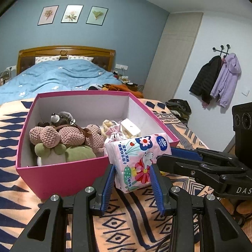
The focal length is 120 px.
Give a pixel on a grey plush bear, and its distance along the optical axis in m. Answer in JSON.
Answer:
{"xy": [62, 117], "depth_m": 0.276}

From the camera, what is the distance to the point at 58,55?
1463mm

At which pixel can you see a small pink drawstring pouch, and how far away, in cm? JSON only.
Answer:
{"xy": [114, 133], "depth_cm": 26.2}

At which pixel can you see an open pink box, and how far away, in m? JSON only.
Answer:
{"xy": [70, 174], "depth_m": 0.141}

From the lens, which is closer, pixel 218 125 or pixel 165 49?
pixel 218 125

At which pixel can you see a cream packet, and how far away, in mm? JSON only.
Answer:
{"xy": [130, 128], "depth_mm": 282}

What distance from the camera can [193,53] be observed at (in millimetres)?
1363

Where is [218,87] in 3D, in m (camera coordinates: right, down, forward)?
(1.048, -0.477, 1.011)

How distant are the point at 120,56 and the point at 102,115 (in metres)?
2.033

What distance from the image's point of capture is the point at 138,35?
1785 millimetres

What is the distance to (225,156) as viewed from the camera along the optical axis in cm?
12.5

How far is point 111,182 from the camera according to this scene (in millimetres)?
94

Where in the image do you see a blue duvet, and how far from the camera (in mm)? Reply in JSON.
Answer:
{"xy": [58, 77], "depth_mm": 1030}

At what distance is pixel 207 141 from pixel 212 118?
1.053 feet

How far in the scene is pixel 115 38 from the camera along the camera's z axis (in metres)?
1.727

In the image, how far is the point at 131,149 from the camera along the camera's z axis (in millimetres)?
115

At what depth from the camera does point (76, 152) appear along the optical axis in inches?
7.89

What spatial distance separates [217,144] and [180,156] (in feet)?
4.927

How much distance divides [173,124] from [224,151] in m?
1.162

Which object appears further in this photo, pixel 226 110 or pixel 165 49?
pixel 165 49

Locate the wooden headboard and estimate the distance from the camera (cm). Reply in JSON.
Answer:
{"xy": [64, 52], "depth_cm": 149.5}

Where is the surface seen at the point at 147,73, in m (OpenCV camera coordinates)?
(0.435, -1.133, 2.376)

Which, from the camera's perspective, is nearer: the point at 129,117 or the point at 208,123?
the point at 129,117
